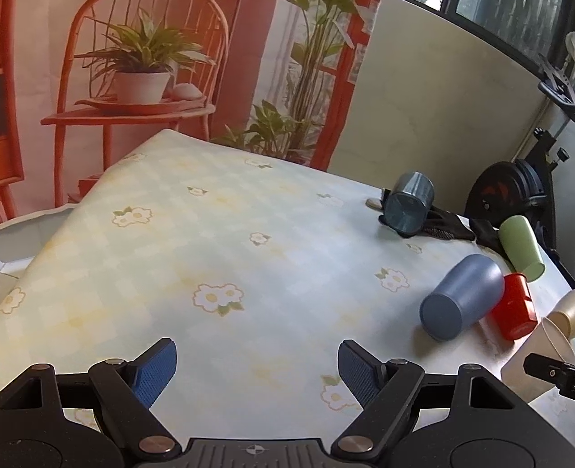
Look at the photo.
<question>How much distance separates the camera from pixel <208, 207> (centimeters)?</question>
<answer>I'd estimate 39.3 cm.</answer>
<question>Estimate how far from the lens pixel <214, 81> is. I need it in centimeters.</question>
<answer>Its depth is about 81.1 cm.</answer>
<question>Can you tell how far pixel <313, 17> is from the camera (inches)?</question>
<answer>Roughly 32.7 in from the viewpoint.</answer>
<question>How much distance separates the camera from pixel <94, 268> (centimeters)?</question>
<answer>26.7 cm or so.</answer>
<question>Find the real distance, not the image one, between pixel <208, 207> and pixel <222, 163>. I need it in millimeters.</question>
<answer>I get 129 mm.</answer>
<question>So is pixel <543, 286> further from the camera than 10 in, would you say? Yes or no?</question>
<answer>yes</answer>
